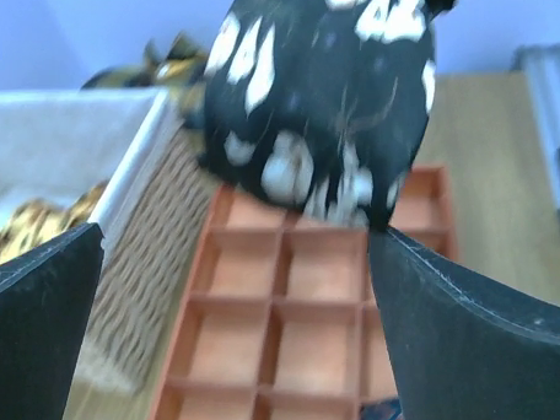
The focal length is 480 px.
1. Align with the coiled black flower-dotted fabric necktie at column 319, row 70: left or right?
Right, I think.
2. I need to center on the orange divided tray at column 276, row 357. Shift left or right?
Right for the orange divided tray at column 276, row 357.
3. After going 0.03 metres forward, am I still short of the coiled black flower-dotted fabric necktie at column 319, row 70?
no
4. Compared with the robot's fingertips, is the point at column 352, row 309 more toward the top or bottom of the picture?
The point at column 352, row 309 is closer to the bottom edge than the robot's fingertips.
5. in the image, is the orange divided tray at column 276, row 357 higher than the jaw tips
No.
